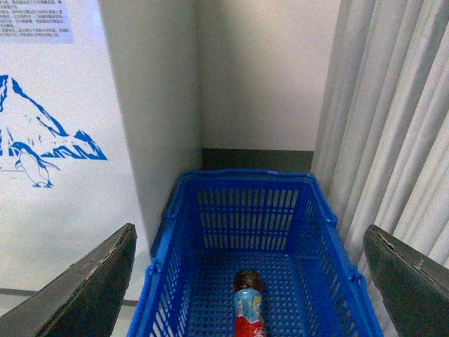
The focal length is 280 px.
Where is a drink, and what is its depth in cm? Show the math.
Pixel: (247, 283)
Endpoints: (234, 304), (261, 303)
Apparent span = √((261 − 234)² + (304 − 303)²) = 27 px
Real span ≈ 5.9 cm
Distance from the camera = focal length × real span / apparent span = 280 × 5.9 / 27 = 61.2 cm
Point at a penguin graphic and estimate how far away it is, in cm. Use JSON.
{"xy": [35, 166], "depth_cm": 41.8}
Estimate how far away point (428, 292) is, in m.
0.072
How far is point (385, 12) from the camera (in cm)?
46.8
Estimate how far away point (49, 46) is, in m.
0.314
